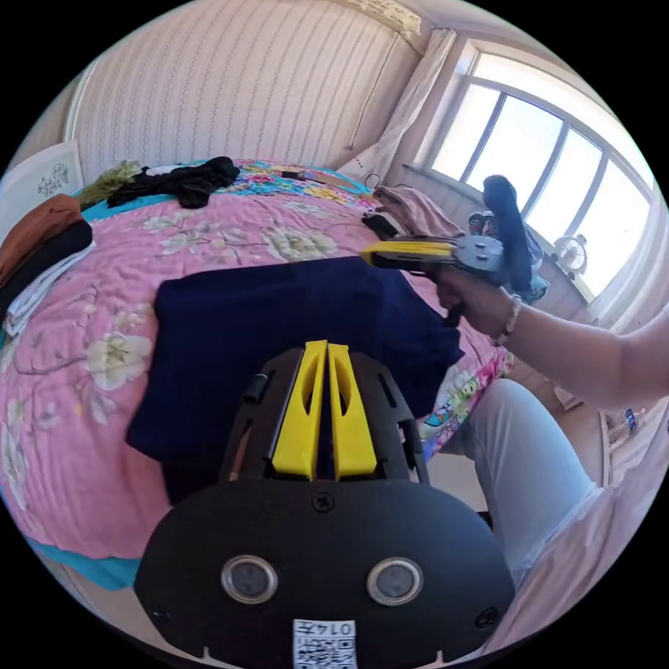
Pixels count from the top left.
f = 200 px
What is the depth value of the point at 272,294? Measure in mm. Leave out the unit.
316
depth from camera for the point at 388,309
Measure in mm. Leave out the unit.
374
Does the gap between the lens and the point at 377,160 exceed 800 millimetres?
Yes
